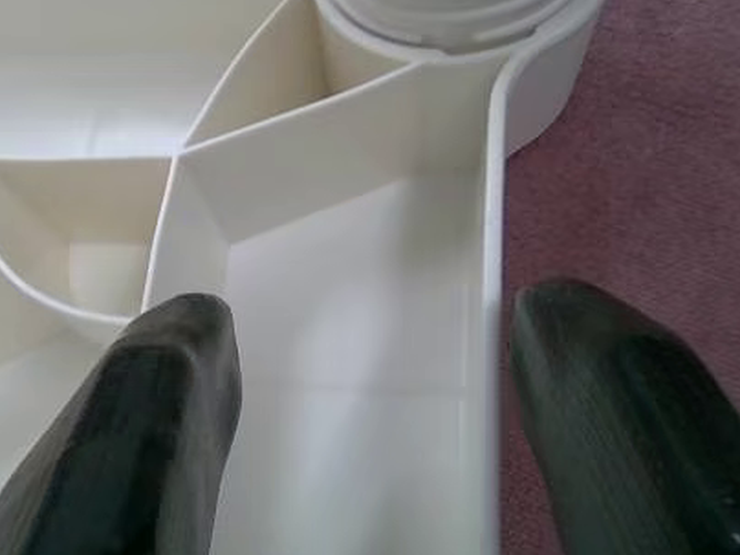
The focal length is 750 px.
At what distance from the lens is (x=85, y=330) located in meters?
0.144

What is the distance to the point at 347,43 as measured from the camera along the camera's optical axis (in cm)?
13.4

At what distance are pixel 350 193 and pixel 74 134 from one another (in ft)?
0.234

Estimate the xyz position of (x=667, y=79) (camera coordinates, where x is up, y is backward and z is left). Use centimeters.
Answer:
(4.2, -16.1, -6.3)

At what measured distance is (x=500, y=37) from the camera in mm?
130

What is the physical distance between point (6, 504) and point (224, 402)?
0.113ft

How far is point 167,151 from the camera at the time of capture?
0.160 metres

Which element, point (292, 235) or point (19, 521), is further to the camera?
point (292, 235)

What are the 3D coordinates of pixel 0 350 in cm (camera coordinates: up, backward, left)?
(-1.6, -15.7, 8.1)

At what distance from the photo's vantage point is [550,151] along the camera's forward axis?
0.156 m

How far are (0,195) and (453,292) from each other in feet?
0.319

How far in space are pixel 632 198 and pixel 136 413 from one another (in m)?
0.116

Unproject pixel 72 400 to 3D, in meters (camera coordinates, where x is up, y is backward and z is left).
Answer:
(-0.012, -0.070, 0.029)

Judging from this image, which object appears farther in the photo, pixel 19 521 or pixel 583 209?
pixel 583 209

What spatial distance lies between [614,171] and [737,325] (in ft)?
0.122

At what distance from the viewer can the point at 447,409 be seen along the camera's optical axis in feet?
0.485

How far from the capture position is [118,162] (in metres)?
0.147

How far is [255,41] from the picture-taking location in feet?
0.466

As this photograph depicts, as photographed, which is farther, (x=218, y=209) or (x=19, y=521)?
(x=218, y=209)

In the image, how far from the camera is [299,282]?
0.530ft

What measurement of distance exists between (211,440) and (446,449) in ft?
0.240
